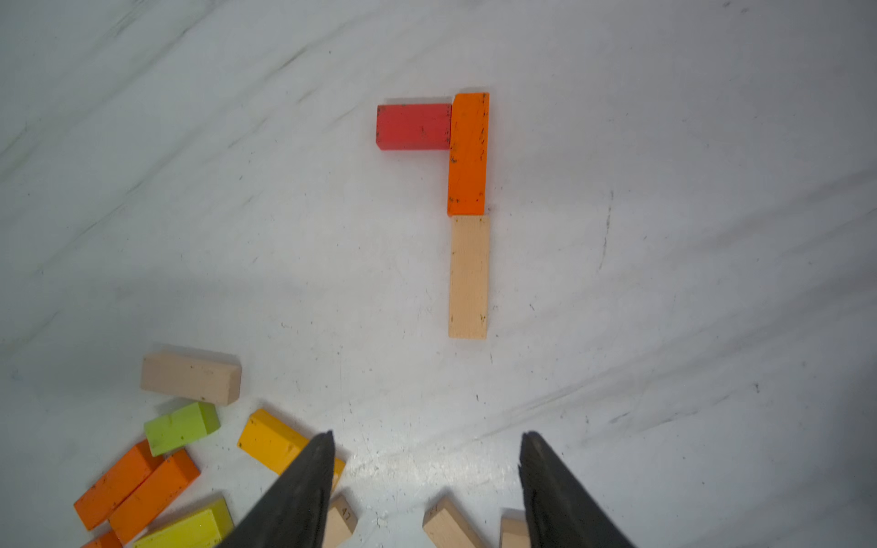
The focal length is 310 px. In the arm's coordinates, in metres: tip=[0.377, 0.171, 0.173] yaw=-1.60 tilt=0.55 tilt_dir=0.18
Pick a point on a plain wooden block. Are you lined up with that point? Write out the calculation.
Plain wooden block: at (469, 277)
Where the gripper would land: (454, 356)
Offset right in the picture: about 0.012 m
Offset up in the picture: about 0.059 m
Picture right, in the arm's axes = (cos(yaw), sin(yaw)) = (cos(-1.60), sin(-1.60)) = (-0.029, -1.000)
Picture up, in the arm's axes = (-sin(yaw), cos(yaw)) = (1.000, -0.029)
Move = offset right * picture right + offset up * picture up = 0.012 * (-0.029, -1.000) + 0.059 * (1.000, -0.029) = (0.059, -0.014) m
Target = tip + move = (0.377, 0.171) + (0.059, -0.014) = (0.436, 0.157) m
Length of the move = sqrt(0.059^2 + (-0.014)^2) = 0.061 m
Lined up (within 0.02 m)? 0.061 >= 0.02, so no
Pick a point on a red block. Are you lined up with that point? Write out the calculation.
Red block: at (413, 128)
Where the gripper would land: (454, 356)
Offset right in the picture: about -0.032 m
Offset up in the picture: about 0.171 m
Picture right, in the arm's axes = (cos(yaw), sin(yaw)) = (cos(-1.60), sin(-1.60)) = (-0.029, -1.000)
Picture up, in the arm's axes = (-sin(yaw), cos(yaw)) = (1.000, -0.029)
Move = offset right * picture right + offset up * picture up = -0.032 * (-0.029, -1.000) + 0.171 * (1.000, -0.029) = (0.172, 0.027) m
Target = tip + move = (0.377, 0.171) + (0.172, 0.027) = (0.549, 0.198) m
Length of the move = sqrt(0.172^2 + 0.027^2) = 0.174 m
Lined up (within 0.02 m)? 0.174 >= 0.02, so no
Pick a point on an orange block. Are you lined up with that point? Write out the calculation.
Orange block: at (469, 151)
Where the gripper would land: (454, 356)
Offset right in the picture: about 0.013 m
Offset up in the picture: about 0.151 m
Picture right, in the arm's axes = (cos(yaw), sin(yaw)) = (cos(-1.60), sin(-1.60)) = (-0.029, -1.000)
Picture up, in the arm's axes = (-sin(yaw), cos(yaw)) = (1.000, -0.029)
Move = offset right * picture right + offset up * picture up = 0.013 * (-0.029, -1.000) + 0.151 * (1.000, -0.029) = (0.151, -0.017) m
Target = tip + move = (0.377, 0.171) + (0.151, -0.017) = (0.528, 0.154) m
Length of the move = sqrt(0.151^2 + (-0.017)^2) = 0.152 m
Lined up (within 0.02 m)? 0.152 >= 0.02, so no
